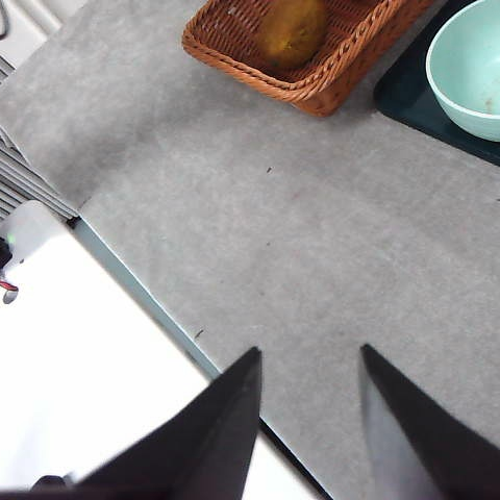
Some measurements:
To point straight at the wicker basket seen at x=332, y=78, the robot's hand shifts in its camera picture up.
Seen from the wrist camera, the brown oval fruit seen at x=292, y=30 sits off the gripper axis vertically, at 0.101 m up.
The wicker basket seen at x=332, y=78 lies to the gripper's right.
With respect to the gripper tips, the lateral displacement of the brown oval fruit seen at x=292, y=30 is 0.014 m left.
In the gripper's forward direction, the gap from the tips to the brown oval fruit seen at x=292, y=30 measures 0.357 m.
